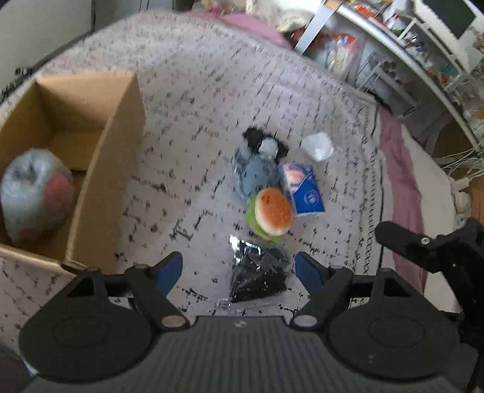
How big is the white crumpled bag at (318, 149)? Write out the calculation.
Actual size ~ 4.5 cm
Endpoints: (310, 134), (325, 160)
Size in pixels = sqrt((325 - 310)**2 + (160 - 134)**2) = 30 px
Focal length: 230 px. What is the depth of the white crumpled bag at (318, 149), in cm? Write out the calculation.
Depth = focal length * actual size / size in pixels = 230 * 4.5 / 30 = 34.5 cm
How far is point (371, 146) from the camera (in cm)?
44.5
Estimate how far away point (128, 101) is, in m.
0.186
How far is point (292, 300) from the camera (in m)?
0.231
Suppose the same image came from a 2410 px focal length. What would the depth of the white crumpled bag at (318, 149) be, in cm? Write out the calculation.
Depth = focal length * actual size / size in pixels = 2410 * 4.5 / 30 = 361.5 cm
